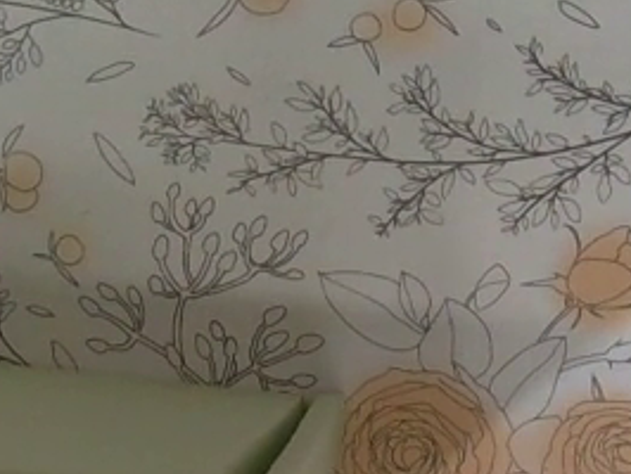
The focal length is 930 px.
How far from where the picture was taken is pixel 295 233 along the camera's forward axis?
0.663 ft

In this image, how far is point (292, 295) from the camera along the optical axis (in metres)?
0.20

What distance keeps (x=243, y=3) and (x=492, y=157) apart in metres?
0.06

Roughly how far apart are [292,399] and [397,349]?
2.5cm

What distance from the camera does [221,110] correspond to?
203 mm

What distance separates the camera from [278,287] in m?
0.20

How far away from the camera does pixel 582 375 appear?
19.7 centimetres

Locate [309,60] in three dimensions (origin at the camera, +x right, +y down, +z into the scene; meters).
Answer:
(-0.002, -0.036, 0.200)

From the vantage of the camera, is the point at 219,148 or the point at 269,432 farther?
the point at 219,148

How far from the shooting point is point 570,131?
19.5 cm

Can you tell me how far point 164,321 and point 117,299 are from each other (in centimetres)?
1.2

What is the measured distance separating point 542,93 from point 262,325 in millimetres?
75

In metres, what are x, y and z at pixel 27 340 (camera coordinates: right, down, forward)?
(-0.067, 0.024, 0.210)

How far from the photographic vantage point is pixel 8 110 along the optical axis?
0.683ft

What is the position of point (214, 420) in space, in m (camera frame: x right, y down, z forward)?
(-0.019, 0.035, 0.171)

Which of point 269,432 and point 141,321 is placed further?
point 141,321

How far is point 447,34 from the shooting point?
197mm

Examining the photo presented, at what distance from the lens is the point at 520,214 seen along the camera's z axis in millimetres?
197

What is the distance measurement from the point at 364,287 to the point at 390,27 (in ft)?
0.18

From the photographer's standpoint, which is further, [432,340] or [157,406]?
[432,340]

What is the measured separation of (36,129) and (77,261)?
0.03 m
